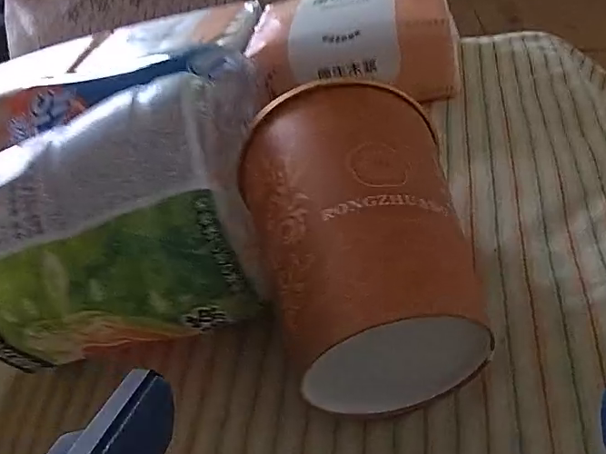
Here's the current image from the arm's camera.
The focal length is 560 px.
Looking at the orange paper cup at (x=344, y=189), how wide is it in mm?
Approximately 53 millimeters.
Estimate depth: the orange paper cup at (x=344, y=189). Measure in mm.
Approximately 149 millimeters.
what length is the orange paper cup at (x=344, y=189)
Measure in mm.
Approximately 105 millimeters.
